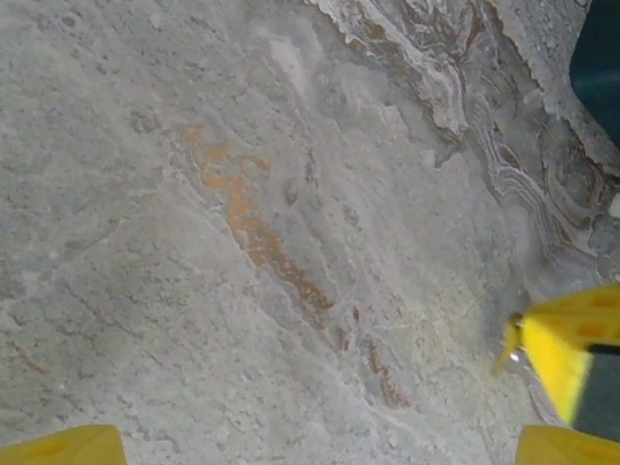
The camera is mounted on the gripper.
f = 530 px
measured depth of point (11, 78) = 12.0 cm.
farther from lens, point (168, 457) or point (467, 441) = Point (467, 441).
point (484, 222) depth = 21.1 cm.
camera-to-point (231, 167) distance = 15.0 cm.
point (342, 207) camera depth = 17.2 cm.
depth of point (32, 188) = 12.3 cm.
